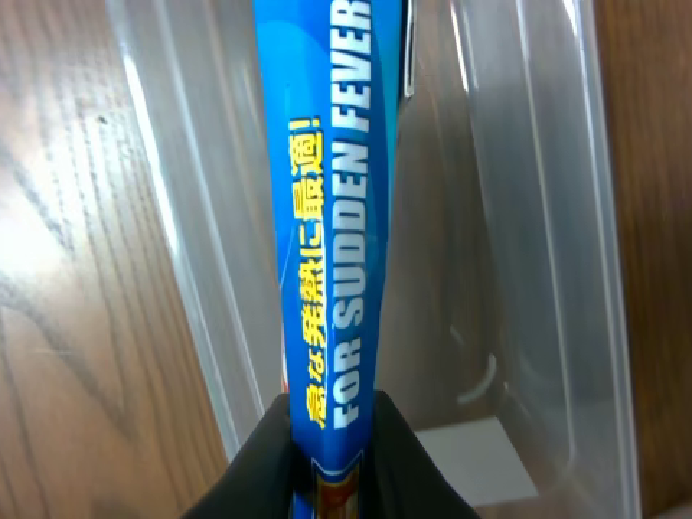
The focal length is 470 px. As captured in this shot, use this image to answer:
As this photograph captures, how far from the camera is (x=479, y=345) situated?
25.6 cm

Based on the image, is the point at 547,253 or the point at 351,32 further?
the point at 547,253

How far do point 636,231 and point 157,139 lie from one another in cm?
25.0

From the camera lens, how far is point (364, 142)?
6.6cm

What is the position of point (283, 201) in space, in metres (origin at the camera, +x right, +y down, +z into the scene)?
(-0.009, -0.009, 0.070)

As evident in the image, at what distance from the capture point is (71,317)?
0.822ft

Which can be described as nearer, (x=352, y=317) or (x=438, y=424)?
(x=352, y=317)

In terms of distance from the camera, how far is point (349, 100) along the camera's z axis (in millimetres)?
64

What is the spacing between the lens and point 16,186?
0.777 feet

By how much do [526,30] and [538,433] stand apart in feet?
0.701

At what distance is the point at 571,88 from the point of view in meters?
0.231

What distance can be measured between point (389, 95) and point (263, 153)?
177 mm

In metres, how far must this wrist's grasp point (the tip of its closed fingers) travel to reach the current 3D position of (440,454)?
0.199

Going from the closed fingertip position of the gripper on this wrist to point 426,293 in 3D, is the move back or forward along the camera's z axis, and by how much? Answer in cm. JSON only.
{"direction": "forward", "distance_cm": 15.5}

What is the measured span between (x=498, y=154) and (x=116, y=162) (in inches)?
7.65

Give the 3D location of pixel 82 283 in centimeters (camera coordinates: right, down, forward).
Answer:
(-14.2, 1.3, 24.7)

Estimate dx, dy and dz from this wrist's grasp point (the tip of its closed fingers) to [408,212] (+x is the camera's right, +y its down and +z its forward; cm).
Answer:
(3.5, -5.9, 14.7)

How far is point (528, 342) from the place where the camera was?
10.09 inches

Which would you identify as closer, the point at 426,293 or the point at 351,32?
the point at 351,32

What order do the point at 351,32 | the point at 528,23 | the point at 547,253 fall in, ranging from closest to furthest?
the point at 351,32
the point at 528,23
the point at 547,253

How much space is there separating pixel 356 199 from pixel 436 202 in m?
0.181

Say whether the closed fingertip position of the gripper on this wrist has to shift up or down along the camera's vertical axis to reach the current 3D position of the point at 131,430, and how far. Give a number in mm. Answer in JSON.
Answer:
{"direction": "down", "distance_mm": 64}

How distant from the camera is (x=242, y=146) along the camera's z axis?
0.769ft

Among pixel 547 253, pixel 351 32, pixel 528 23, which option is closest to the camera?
pixel 351 32

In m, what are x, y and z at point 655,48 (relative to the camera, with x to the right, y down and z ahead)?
(0.150, -0.102, 0.228)

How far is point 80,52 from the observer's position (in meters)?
0.225

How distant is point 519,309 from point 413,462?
0.670ft
